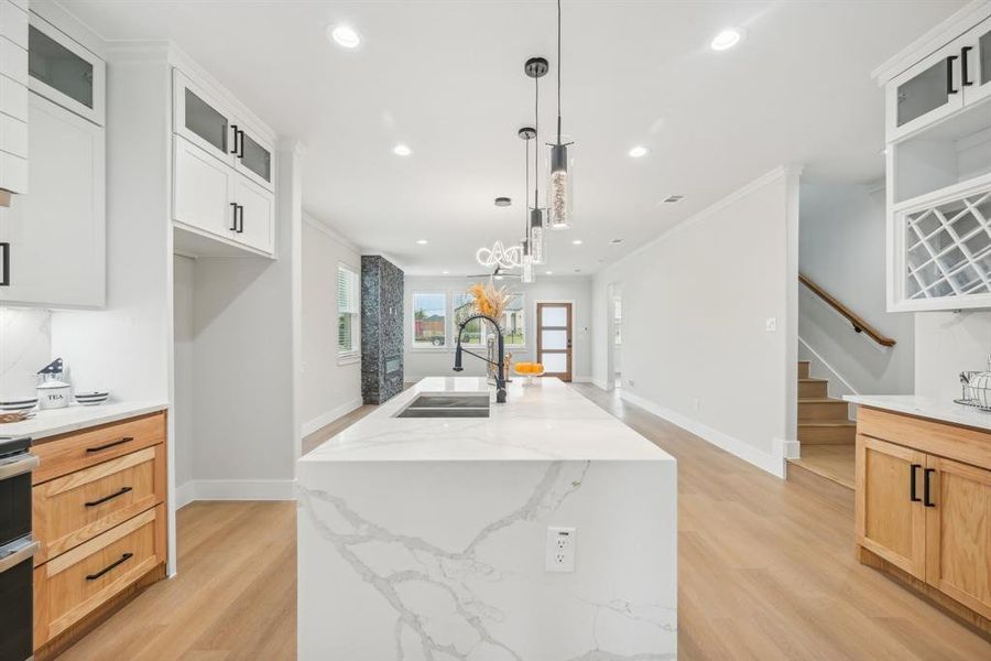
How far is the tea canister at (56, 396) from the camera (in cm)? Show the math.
Edges: (36, 394), (72, 394)
True span ≈ 15.8 cm
Apparent span = 72 − 36 = 36 px
Focal length ≈ 440 px
Depth = focal length × true span / apparent span = 440 × 15.8 / 36 = 193.1 cm
